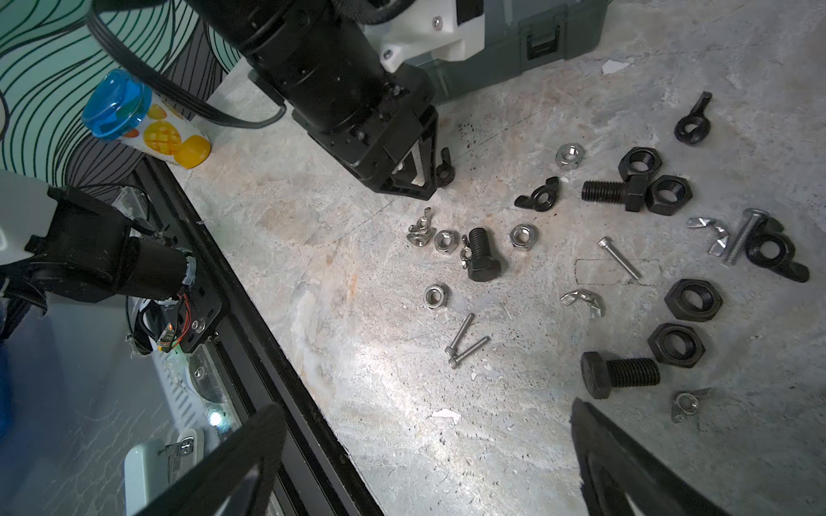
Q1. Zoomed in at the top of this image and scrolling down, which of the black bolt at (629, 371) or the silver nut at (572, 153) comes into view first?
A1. The silver nut

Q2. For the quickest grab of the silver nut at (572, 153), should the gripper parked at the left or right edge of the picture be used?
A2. Right

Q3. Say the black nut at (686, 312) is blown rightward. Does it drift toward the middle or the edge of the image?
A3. The edge

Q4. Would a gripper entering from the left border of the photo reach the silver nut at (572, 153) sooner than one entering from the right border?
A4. No

